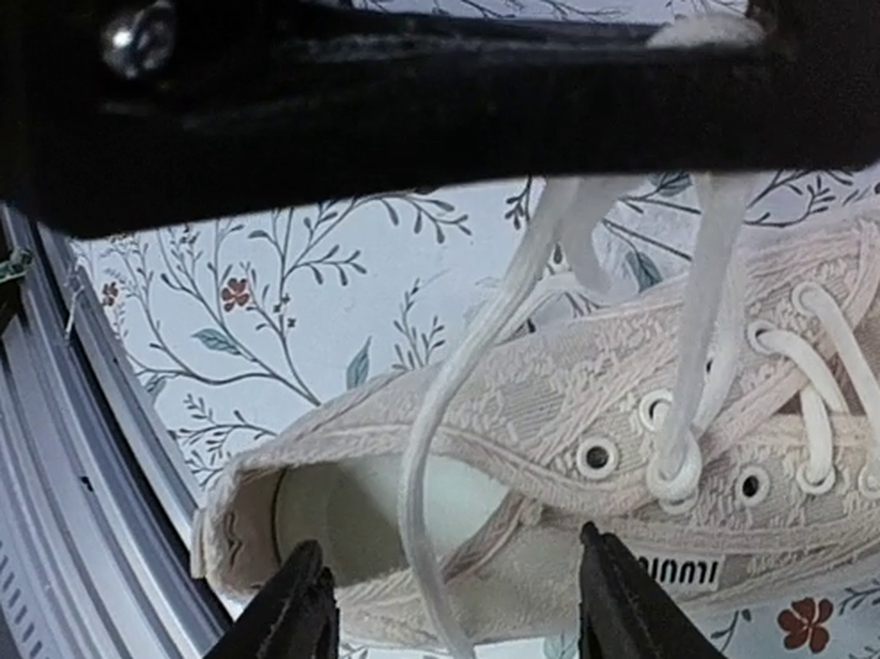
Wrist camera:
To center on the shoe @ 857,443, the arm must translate right.
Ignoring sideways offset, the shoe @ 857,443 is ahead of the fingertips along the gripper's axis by 16 mm.
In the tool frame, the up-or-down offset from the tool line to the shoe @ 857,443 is 5 mm up.
